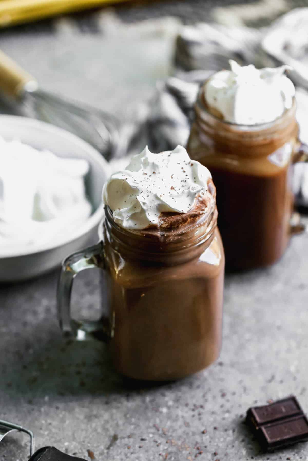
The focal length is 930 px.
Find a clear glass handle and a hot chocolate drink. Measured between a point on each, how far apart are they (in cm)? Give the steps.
Clear glass handle: pixel (65, 294), depth ≈ 63.0 cm
Hot chocolate drink: pixel (162, 266), depth ≈ 57.5 cm
Difference in the image plane ≈ 6.8 cm
Depth difference = 63.0 - 57.5 = 5.5 cm
Total distance = √(difference in the image plane² + depth difference²) = √(6.8² + 5.5²) = 8.7 cm
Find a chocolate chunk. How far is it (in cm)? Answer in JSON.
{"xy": [275, 410], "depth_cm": 61.9}
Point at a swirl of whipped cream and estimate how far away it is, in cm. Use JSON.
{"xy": [154, 187], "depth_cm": 56.9}
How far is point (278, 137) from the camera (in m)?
0.637
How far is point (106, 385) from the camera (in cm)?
65.3
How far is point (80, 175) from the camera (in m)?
0.724
